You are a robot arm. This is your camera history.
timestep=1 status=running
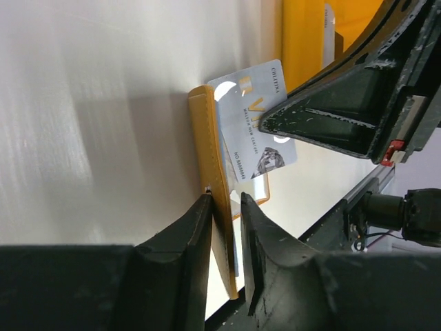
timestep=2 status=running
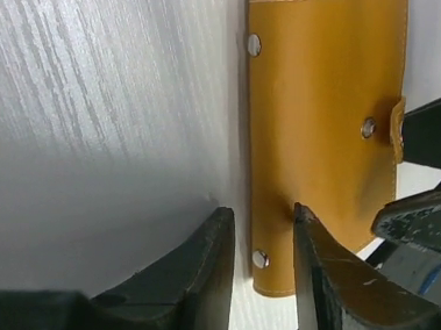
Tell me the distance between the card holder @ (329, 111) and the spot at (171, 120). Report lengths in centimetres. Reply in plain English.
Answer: From the card holder @ (329, 111) to the spot at (171, 120) it is 5.3 cm.
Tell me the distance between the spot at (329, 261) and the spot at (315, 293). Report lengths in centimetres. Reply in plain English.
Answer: Straight-line distance, the spot at (329, 261) to the spot at (315, 293): 1.7 cm.
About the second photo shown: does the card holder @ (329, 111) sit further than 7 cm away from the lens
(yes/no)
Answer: Yes
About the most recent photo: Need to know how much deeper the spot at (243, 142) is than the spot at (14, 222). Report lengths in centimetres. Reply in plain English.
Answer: Relative to the camera, the spot at (243, 142) is deeper than the spot at (14, 222) by 4.5 cm.
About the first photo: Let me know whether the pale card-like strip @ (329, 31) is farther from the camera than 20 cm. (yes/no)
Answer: Yes
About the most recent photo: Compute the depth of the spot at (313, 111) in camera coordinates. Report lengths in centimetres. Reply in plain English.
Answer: The spot at (313, 111) lies at roughly 14.2 cm from the camera.
